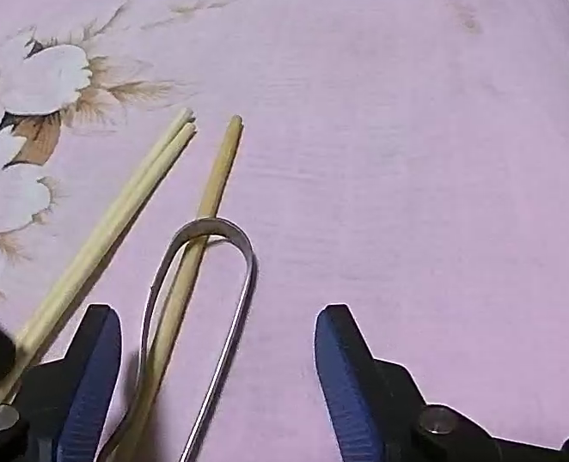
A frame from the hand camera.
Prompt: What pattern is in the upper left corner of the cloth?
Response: The cloth has a floral pattern there, with white flowers and brownish leaves.

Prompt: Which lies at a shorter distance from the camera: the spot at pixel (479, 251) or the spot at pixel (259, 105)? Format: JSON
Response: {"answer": "spot at pixel (479, 251)"}

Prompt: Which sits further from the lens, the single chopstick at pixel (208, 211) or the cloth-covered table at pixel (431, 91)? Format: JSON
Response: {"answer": "cloth-covered table"}

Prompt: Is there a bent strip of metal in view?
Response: Yes, there is one.

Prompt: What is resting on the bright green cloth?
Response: The cloth is pinkish purple, not green; sticks and a bent metal strip are on it.

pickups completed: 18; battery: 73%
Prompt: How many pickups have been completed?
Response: 18 pickups have been completed.

